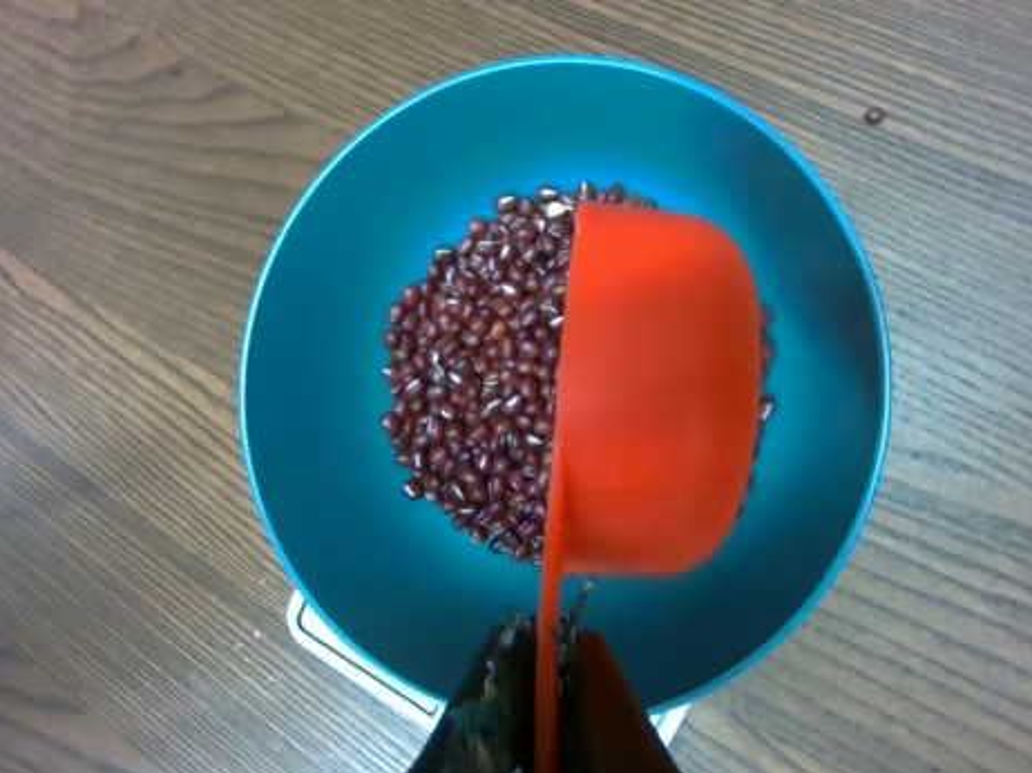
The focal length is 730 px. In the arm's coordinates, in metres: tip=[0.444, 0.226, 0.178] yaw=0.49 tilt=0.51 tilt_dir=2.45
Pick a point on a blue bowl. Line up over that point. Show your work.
Blue bowl: at (552, 119)
Where the gripper would land: (663, 512)
Gap right in the image ≈ -0.026 m
Gap up in the image ≈ 0.117 m
Image right, in the arm's axes = (cos(yaw), sin(yaw)) = (cos(0.49), sin(0.49)) = (0.882, 0.471)
Image up, in the arm's axes = (-sin(yaw), cos(yaw)) = (-0.471, 0.882)
Move = gap right * image right + gap up * image up = -0.026 * (0.882, 0.471) + 0.117 * (-0.471, 0.882) = (-0.078, 0.091) m
New position = tip + move = (0.444, 0.226) + (-0.078, 0.091) = (0.366, 0.317) m
Length of the move = sqrt((-0.078)^2 + 0.091^2) = 0.120 m
Already lined up (within 0.02 m)? 0.120 >= 0.02, so no
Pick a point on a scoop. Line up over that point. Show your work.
Scoop: at (662, 347)
Where the gripper would land: (663, 512)
Gap right in the image ≈ 0.012 m
Gap up in the image ≈ 0.042 m
Image right, in the arm's axes = (cos(yaw), sin(yaw)) = (cos(0.49), sin(0.49)) = (0.882, 0.471)
Image up, in the arm's axes = (-sin(yaw), cos(yaw)) = (-0.471, 0.882)
Move = gap right * image right + gap up * image up = 0.012 * (0.882, 0.471) + 0.042 * (-0.471, 0.882) = (-0.009, 0.043) m
New position = tip + move = (0.444, 0.226) + (-0.009, 0.043) = (0.435, 0.269) m
Length of the move = sqrt((-0.009)^2 + 0.043^2) = 0.044 m
Already lined up (within 0.02 m)? 0.044 >= 0.02, so no
